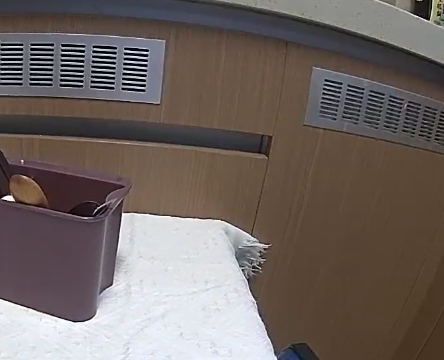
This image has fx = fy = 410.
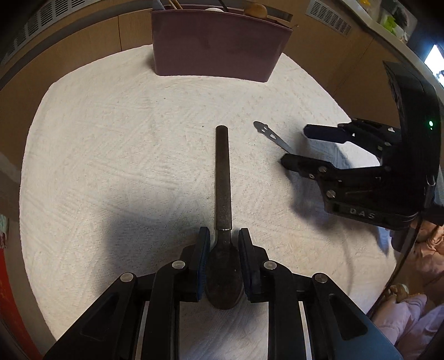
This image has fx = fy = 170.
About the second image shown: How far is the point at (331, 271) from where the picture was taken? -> 12.9 centimetres
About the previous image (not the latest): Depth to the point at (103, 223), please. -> 29.7 centimetres
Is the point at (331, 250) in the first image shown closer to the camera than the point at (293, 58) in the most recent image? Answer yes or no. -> No
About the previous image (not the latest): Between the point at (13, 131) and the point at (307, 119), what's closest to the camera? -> The point at (13, 131)
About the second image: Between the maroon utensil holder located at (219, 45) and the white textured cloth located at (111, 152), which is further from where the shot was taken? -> The maroon utensil holder
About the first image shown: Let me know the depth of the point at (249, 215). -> 57.8 centimetres
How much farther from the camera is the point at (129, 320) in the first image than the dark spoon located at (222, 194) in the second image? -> 20.0 centimetres
